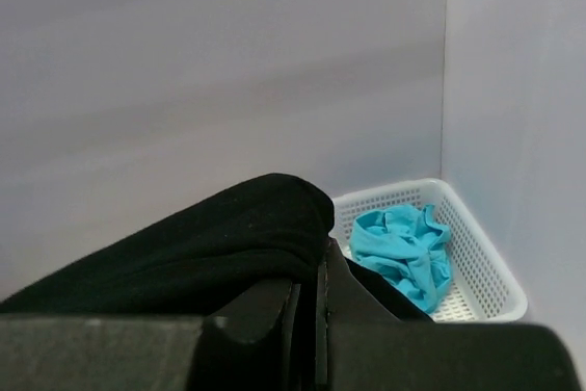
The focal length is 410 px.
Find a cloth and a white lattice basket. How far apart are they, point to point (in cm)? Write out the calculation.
Cloth: pixel (398, 242), depth ≈ 69.0 cm
White lattice basket: pixel (485, 292), depth ≈ 65.3 cm
Difference across the image ≈ 15.5 cm
Depth difference = 69.0 − 65.3 = 3.7 cm
Total distance = √(difference across the image² + depth difference²) = √(15.5² + 3.7²) = 15.9 cm
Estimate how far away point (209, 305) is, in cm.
9.8
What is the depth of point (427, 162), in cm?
79.5
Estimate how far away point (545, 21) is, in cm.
41.1
